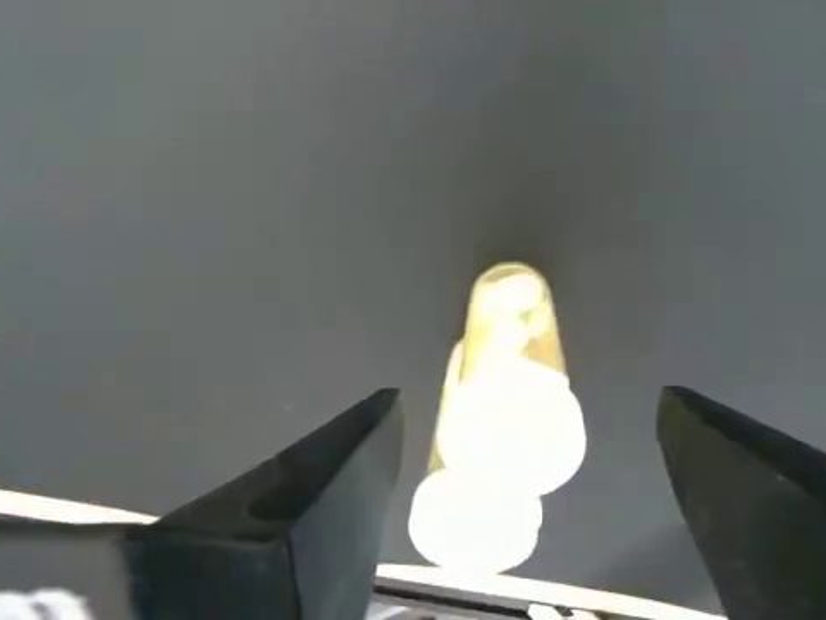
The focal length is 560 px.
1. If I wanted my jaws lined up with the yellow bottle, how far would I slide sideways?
Left 5 mm.
